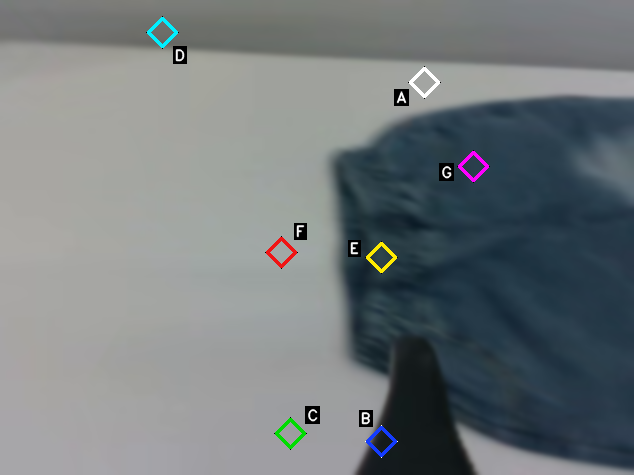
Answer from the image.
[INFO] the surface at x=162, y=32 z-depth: 711 mm
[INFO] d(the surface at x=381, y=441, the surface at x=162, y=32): 710 mm
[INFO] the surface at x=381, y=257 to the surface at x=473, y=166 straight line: 145 mm
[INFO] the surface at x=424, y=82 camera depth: 663 mm
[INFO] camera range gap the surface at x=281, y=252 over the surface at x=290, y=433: 90 mm
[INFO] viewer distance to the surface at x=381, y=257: 510 mm
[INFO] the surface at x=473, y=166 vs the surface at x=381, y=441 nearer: the surface at x=381, y=441
